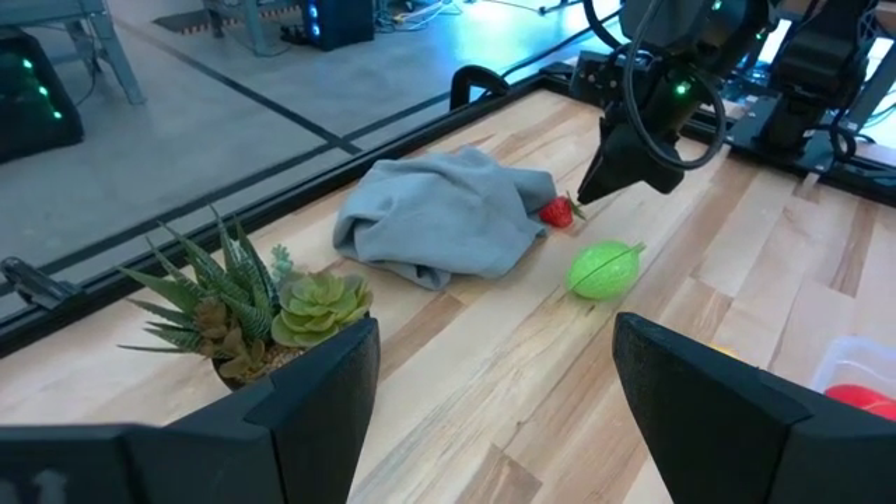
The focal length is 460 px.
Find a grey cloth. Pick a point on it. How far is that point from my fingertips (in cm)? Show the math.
Where the fingertips would meet: pixel (494, 336), depth ~ 11.0 cm
Grey cloth: pixel (437, 219), depth ~ 41.4 cm
Forward = object depth - fingertip depth = 41.4 - 11.0 = 30.4 cm
Right of the fingertips ~ -2.4 cm
Down from the fingertips ~ -5.3 cm
Total distance = sqrt(forward**2 + right**2 + down**2) = sqrt(30.4**2 + (-2.4)**2 + (-5.3)**2) = 31.0 cm
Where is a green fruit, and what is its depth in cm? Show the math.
Location: (602, 275)
Edge pixels: (572, 267), (638, 273)
Span in the image = sqrt((638 - 572)**2 + (273 - 267)**2) = 66 px
Real span ~ 5.5 cm
Depth = focal length * real span / span in the image = 460 * 5.5 / 66 = 38.3 cm
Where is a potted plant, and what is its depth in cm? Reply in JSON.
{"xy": [249, 315], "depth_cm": 26.5}
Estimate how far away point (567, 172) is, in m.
0.580
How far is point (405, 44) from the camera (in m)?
3.532
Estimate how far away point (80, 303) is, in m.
0.367
